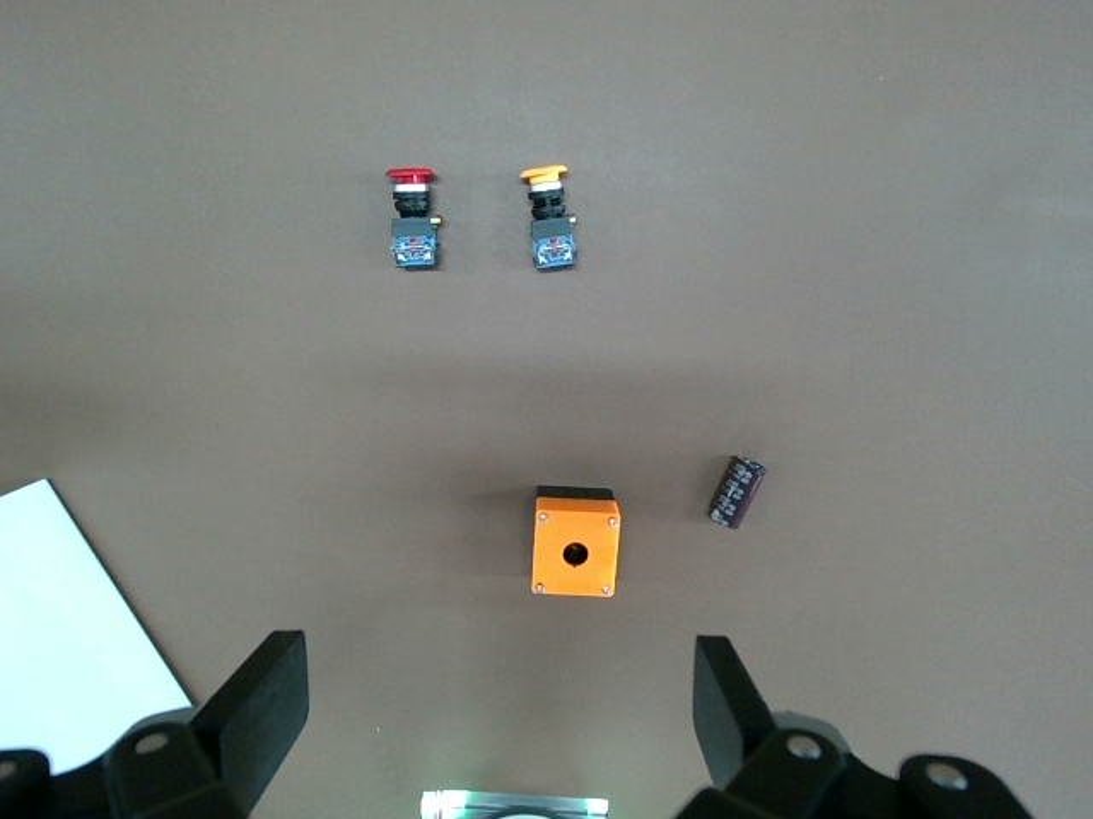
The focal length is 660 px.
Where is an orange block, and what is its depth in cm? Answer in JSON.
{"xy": [578, 521], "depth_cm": 55.9}
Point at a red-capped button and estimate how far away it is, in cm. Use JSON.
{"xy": [403, 174], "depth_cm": 52.2}
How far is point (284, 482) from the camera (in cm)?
61.4
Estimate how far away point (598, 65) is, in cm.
53.2
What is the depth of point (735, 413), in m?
0.602
